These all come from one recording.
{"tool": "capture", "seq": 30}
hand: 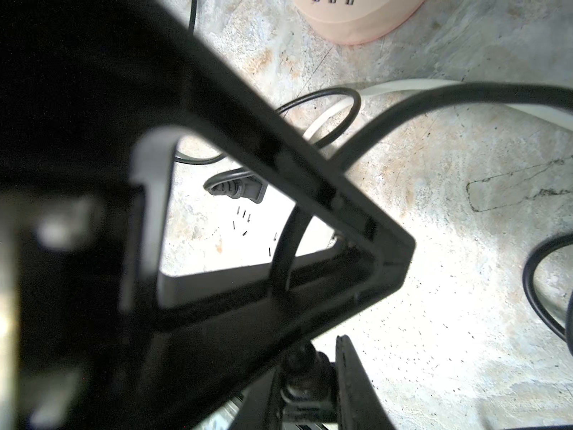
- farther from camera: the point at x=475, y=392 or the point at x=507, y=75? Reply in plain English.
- The point at x=475, y=392, it's more distant.
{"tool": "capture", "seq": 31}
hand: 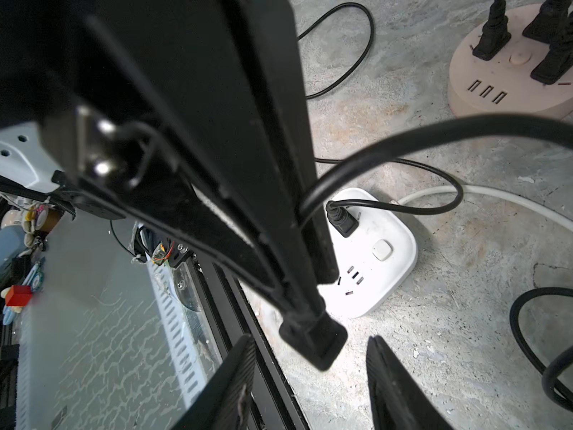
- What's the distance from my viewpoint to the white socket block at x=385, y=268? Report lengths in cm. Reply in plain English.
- 20.3cm.
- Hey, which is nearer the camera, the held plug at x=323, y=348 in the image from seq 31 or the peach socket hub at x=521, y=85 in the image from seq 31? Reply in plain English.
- That's the held plug.
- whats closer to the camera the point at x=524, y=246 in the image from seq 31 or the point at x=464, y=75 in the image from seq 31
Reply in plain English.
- The point at x=524, y=246 in the image from seq 31 is nearer.
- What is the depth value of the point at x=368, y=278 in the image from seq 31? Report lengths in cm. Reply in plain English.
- It's roughly 20.8cm from the lens.
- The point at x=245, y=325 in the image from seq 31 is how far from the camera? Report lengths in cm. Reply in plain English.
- The depth is 29.7cm.
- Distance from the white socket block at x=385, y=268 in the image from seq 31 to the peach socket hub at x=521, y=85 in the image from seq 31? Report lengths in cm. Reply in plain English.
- Roughly 18.4cm.
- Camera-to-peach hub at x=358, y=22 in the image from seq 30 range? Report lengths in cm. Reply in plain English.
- I'd estimate 14.8cm.
